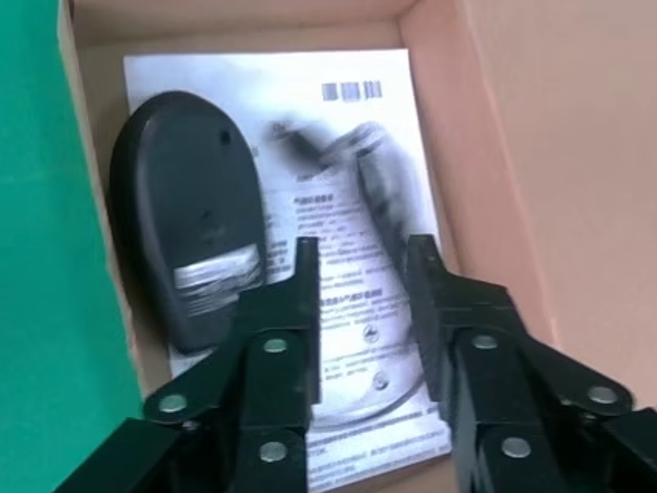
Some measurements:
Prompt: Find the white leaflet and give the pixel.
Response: (342, 283)

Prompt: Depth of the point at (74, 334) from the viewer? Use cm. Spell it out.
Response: twenty-seven centimetres

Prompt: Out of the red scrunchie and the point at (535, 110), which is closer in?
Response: not visible

